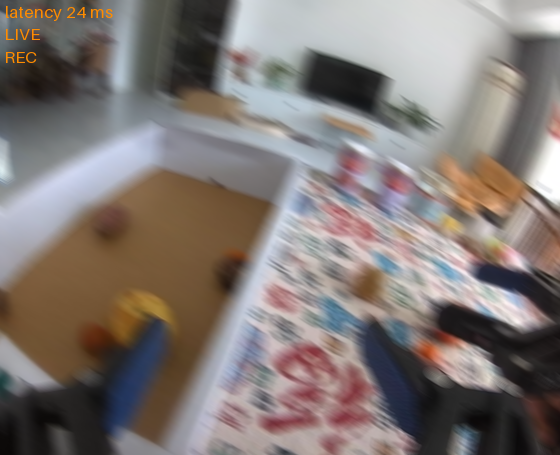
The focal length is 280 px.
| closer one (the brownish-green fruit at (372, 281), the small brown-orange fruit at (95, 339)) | the small brown-orange fruit |
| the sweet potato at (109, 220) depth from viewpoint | 32.9 centimetres |
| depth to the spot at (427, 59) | 227.3 centimetres |
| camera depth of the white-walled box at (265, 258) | 25.3 centimetres |
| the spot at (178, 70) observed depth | 285.8 centimetres |
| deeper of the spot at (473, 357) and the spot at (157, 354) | the spot at (473, 357) |
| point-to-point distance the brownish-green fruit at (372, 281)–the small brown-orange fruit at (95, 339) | 34.5 centimetres |
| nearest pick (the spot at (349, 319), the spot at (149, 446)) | the spot at (149, 446) |
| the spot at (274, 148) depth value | 237.7 centimetres |
